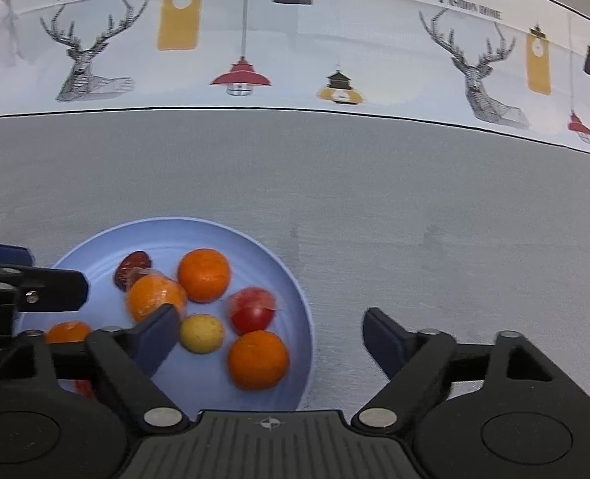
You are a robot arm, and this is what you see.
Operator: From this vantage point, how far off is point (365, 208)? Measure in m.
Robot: approximately 0.339 m
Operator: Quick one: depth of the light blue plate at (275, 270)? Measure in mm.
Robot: approximately 258 mm
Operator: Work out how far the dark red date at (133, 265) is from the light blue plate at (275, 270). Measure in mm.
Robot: approximately 105 mm
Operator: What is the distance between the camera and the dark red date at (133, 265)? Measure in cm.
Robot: approximately 25.1 cm
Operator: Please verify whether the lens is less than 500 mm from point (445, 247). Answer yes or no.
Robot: yes
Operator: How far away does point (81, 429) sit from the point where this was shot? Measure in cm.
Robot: approximately 4.9 cm
